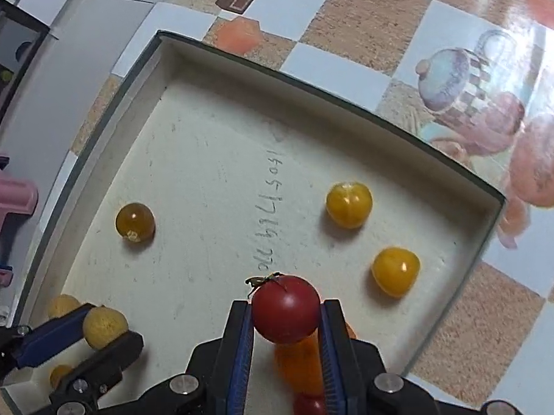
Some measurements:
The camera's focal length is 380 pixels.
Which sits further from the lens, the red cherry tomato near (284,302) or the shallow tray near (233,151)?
The shallow tray.

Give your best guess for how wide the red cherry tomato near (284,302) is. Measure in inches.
0.9 inches.

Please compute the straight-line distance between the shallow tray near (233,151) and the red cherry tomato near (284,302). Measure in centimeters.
11.7 centimeters.

